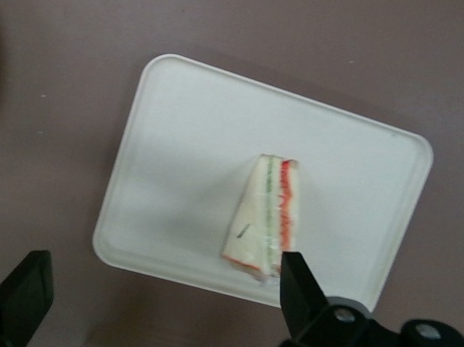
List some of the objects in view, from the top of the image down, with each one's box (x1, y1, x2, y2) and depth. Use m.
white rectangular tray: [93, 55, 433, 310], 0.465 m
sandwich wedge: [222, 154, 299, 280], 0.415 m

